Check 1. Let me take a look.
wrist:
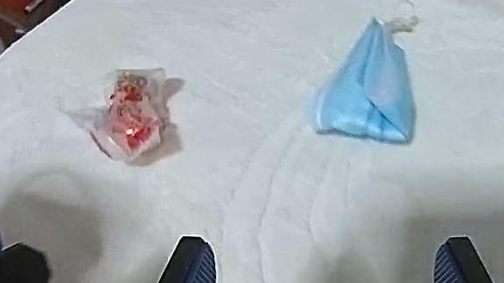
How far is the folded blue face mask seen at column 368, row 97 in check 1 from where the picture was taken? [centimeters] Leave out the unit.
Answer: 29.6
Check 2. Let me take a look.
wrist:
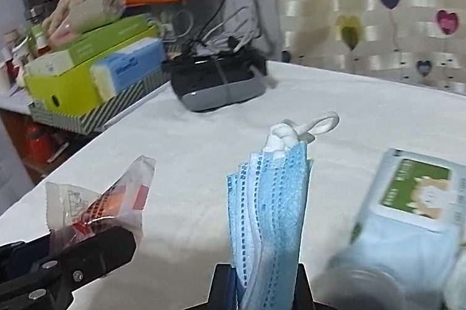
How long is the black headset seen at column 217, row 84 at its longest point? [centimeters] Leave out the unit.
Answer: 15.0
